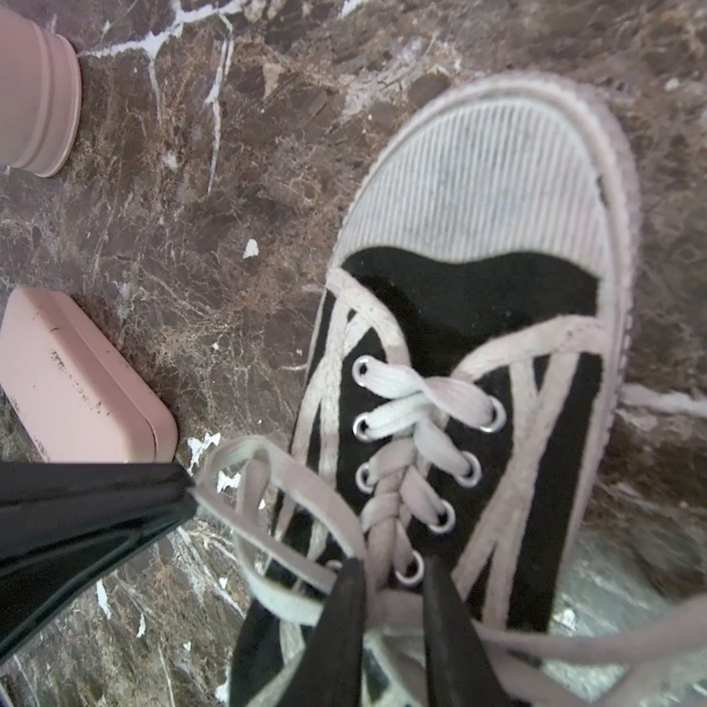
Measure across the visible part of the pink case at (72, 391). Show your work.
True size ≈ 7.2 cm
Endpoints: (27, 431), (118, 353)
Size in the image = √((118 − 27)² + (431 − 353)²) = 120 px
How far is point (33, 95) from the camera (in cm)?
25.0
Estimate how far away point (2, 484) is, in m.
0.08
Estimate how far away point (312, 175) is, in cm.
17.4
